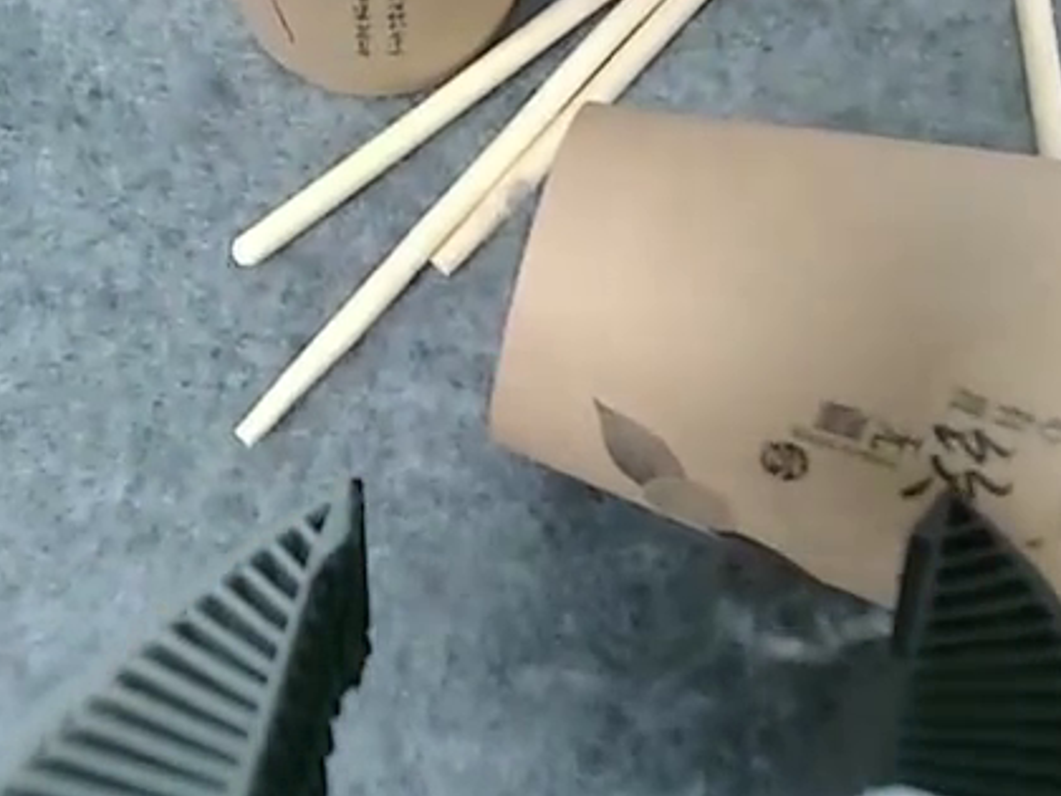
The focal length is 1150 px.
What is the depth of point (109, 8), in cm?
19.5
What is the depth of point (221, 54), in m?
0.194
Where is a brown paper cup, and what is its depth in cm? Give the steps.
Pixel: (779, 334)
Edges: (879, 600), (922, 144)
Apparent size = √((922 − 879)² + (600 − 144)²) = 458 px
True size ≈ 5.5 cm
Depth = focal length × true size ÷ apparent size = 1150 × 5.5 ÷ 458 = 13.8 cm
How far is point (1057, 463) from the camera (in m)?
0.123
